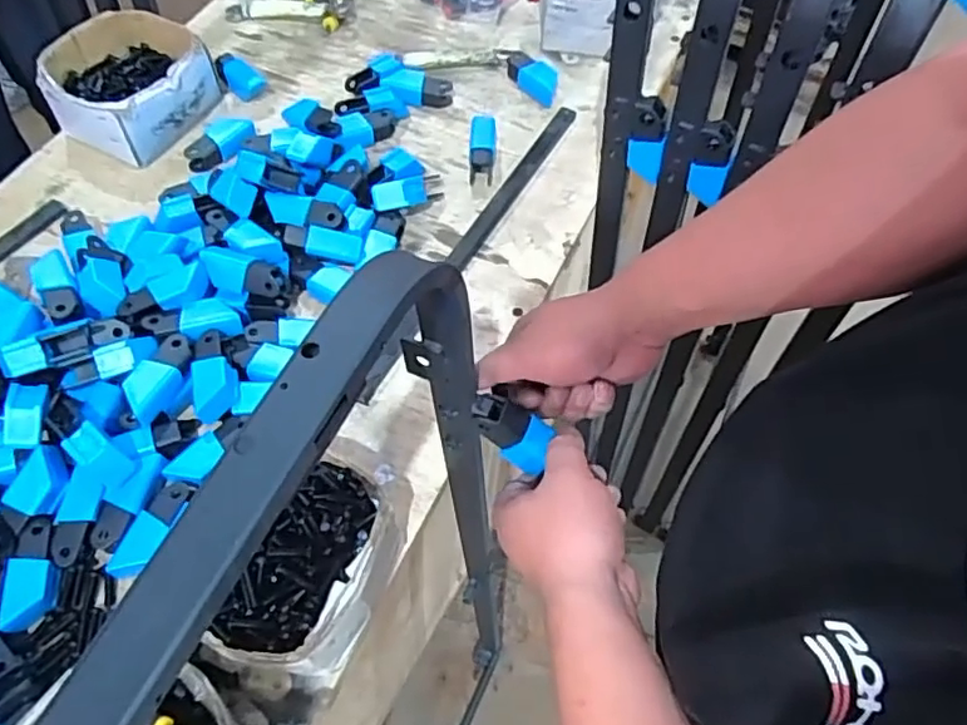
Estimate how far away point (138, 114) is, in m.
0.78
